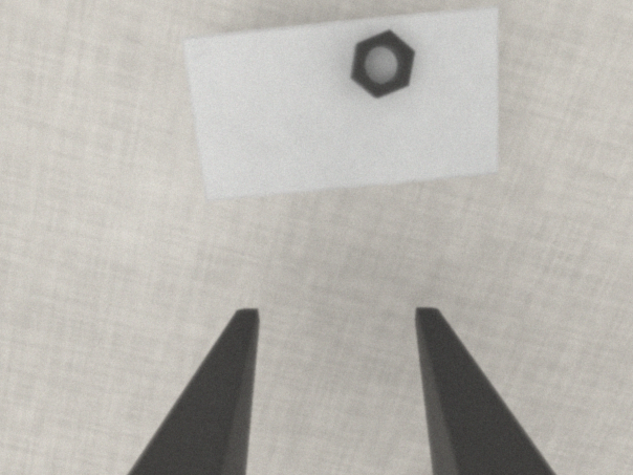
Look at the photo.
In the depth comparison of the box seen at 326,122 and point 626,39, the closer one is the box seen at 326,122.
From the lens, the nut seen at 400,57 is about 11.9 centimeters away.
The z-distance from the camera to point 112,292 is 18.1 centimeters.
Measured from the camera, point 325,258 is 18.0 centimeters away.
